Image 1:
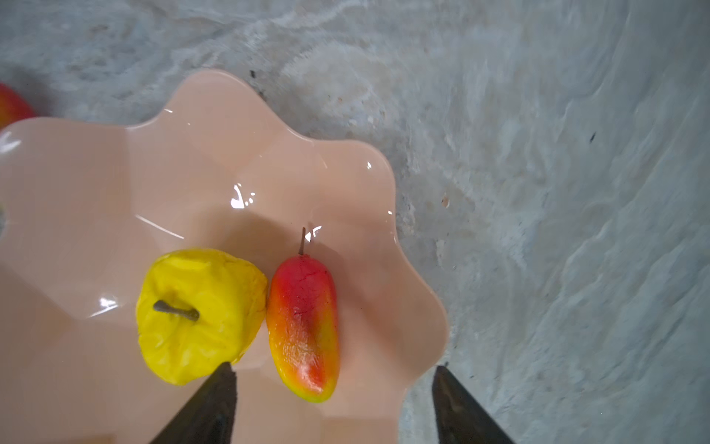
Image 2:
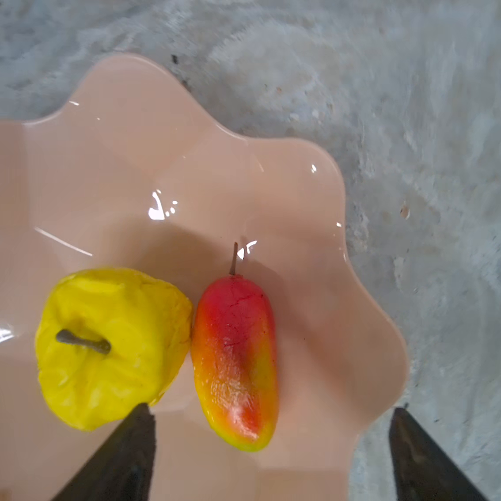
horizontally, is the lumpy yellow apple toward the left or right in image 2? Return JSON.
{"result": "left"}
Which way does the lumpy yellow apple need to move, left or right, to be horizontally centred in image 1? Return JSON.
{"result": "right"}
